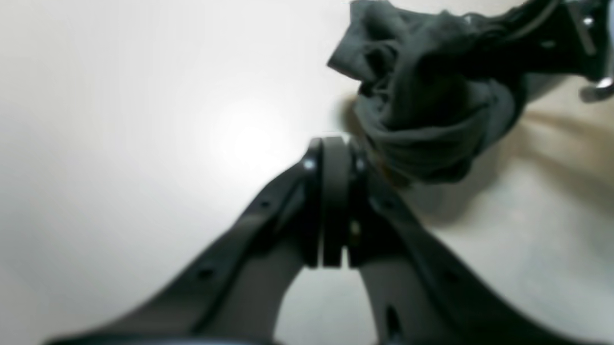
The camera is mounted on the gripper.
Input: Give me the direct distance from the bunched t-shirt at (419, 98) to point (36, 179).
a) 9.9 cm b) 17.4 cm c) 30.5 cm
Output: c
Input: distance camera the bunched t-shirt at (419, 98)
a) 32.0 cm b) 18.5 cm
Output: b
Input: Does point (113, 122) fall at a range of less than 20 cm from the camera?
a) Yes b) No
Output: b
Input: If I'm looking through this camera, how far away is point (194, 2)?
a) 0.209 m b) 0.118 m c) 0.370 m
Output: c
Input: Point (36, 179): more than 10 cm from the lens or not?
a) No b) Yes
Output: b
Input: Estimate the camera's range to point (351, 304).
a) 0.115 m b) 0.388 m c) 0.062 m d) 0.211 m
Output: d
